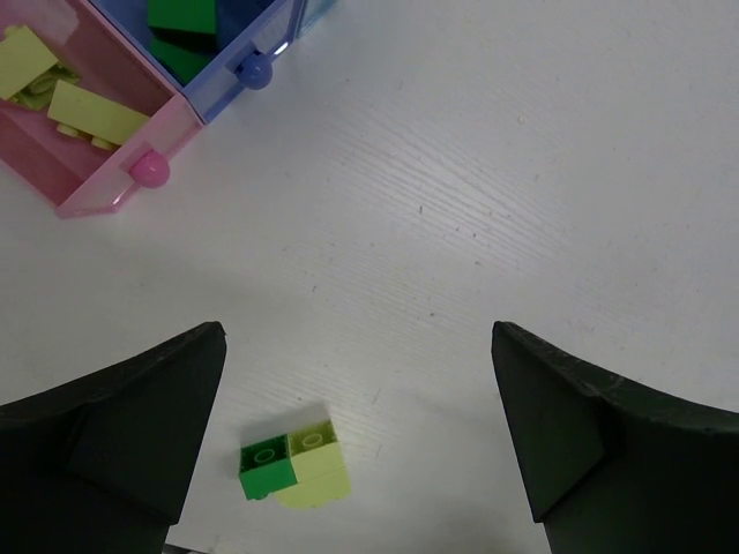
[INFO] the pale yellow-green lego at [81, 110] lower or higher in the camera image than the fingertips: higher
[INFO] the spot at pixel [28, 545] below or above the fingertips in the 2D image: below
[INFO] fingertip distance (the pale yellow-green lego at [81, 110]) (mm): 181
